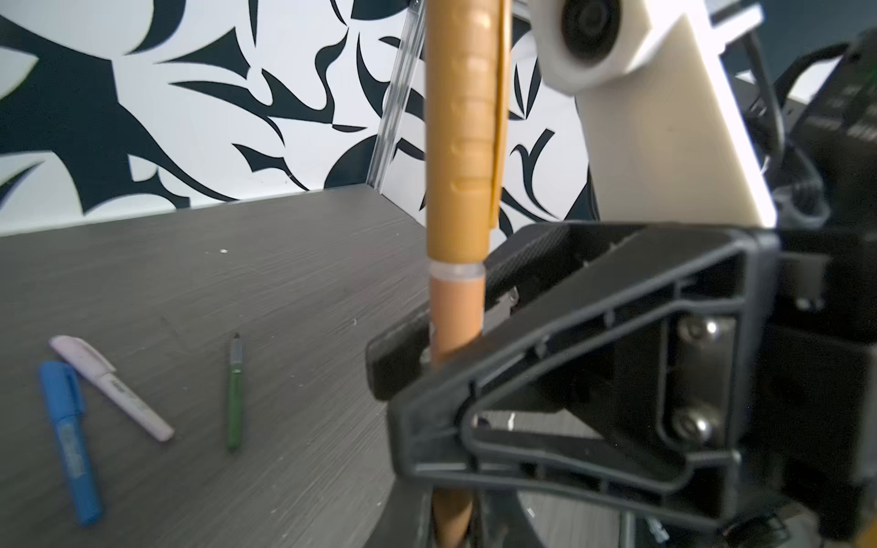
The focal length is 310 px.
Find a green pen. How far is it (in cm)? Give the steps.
Pixel: (235, 356)
Opposite edges: (234, 449), (237, 334)
Size in pixels = √((237 - 234)² + (449 - 334)²) = 115 px
Actual size ≈ 11.7 cm
Distance from the camera = focal length × actual size / size in pixels = 310 × 11.7 / 115 = 31.5 cm
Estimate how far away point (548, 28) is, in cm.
9.0
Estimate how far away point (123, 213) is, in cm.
44.4
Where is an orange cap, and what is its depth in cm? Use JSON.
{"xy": [467, 25], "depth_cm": 4.9}
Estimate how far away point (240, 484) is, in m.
0.256
